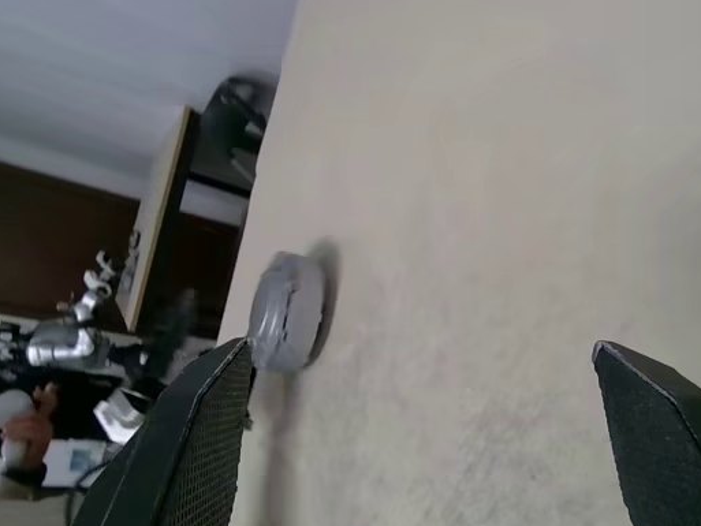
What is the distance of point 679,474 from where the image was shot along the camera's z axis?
0.07 m

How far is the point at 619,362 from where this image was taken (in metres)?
0.09

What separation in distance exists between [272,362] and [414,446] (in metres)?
0.18

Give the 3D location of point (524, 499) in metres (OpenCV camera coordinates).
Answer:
(0.070, 0.096, 0.211)

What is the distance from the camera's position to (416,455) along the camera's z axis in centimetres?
28.2

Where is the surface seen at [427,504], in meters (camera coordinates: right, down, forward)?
(0.039, 0.121, 0.264)

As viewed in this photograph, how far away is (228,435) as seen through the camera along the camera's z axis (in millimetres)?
88

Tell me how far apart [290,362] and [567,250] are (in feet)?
0.87

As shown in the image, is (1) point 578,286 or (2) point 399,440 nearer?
(1) point 578,286

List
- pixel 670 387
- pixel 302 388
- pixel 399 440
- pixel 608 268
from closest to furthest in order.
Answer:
1. pixel 670 387
2. pixel 608 268
3. pixel 399 440
4. pixel 302 388

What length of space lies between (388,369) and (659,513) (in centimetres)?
25.5

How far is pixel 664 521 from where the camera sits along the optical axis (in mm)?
76

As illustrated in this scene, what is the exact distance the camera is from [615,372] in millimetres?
95

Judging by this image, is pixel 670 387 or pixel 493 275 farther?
pixel 493 275

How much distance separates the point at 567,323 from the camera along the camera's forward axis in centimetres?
21.4

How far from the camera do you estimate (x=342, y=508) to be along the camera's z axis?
0.33 m

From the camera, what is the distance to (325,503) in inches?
13.97

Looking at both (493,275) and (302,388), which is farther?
(302,388)

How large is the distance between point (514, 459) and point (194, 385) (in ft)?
0.59

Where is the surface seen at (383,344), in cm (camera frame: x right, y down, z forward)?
(2.2, 5.3, 34.5)

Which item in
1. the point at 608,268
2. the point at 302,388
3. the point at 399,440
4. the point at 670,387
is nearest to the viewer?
the point at 670,387

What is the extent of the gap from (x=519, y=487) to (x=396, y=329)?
0.440 ft

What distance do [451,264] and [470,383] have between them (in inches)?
2.74
